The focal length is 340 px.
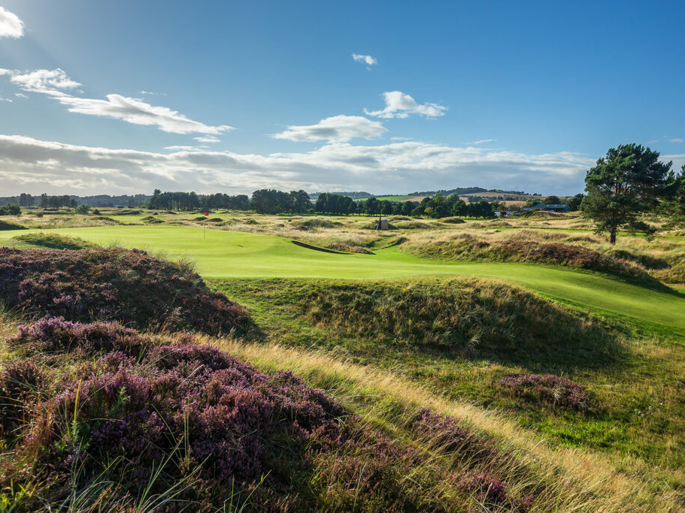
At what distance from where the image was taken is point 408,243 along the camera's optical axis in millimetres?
37679

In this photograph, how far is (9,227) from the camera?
33881 millimetres

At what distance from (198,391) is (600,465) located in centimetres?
628

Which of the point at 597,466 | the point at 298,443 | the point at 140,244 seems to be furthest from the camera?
the point at 140,244

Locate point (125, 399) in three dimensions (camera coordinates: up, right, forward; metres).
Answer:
(-1.25, -1.87, 3.01)

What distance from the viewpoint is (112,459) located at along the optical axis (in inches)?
102

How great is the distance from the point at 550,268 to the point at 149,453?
2802cm

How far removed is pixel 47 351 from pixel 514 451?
6.12 m

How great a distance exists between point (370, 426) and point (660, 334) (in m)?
14.8

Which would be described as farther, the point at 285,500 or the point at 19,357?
the point at 19,357

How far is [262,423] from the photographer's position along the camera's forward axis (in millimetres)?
3414

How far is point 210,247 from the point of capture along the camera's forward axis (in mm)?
28522

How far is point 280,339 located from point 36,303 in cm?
594

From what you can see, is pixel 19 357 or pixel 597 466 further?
pixel 597 466

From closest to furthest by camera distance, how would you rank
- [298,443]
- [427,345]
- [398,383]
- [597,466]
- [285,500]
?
[285,500], [298,443], [597,466], [398,383], [427,345]

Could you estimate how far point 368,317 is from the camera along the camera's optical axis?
12082 millimetres

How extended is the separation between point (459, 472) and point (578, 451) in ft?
13.9

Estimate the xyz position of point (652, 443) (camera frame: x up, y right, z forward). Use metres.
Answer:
(-3.93, 6.51, 6.91)

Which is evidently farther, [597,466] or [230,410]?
[597,466]

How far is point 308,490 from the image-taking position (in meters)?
2.76

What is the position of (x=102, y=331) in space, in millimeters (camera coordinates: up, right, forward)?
(-1100, -3486, 5068)

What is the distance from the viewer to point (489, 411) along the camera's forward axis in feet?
22.6

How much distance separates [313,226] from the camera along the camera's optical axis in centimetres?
6435
